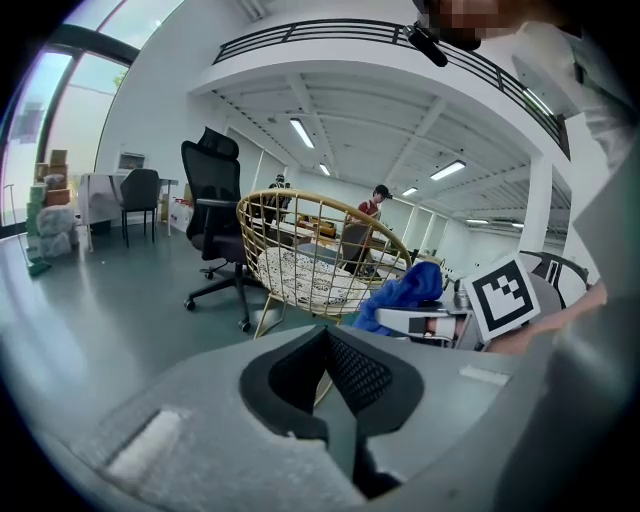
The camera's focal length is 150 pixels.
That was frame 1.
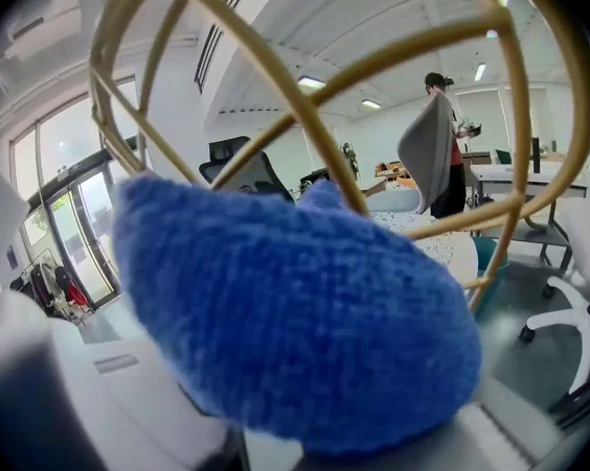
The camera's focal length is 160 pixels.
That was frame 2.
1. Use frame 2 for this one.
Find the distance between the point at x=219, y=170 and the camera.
Along the camera's viewing axis, the point at x=219, y=170 is 0.93 meters out.
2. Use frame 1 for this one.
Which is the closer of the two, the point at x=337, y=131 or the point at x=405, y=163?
Of the point at x=337, y=131 and the point at x=405, y=163, the shallower in depth is the point at x=337, y=131.
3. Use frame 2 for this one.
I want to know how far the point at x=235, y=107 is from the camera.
The point at x=235, y=107 has a depth from the camera of 2.58 meters.
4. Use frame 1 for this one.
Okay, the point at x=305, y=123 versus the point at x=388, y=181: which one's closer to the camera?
Between the point at x=305, y=123 and the point at x=388, y=181, the one that comes first in depth is the point at x=305, y=123.
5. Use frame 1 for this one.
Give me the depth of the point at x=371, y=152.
The point at x=371, y=152 appears at a camera distance of 3.22 meters.
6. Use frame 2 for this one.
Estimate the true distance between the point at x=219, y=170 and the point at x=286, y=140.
The distance separating the point at x=219, y=170 and the point at x=286, y=140 is roughly 3.56 meters.
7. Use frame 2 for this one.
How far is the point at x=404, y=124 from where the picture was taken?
The distance between the lens and the point at x=404, y=124 is 3.81 meters.
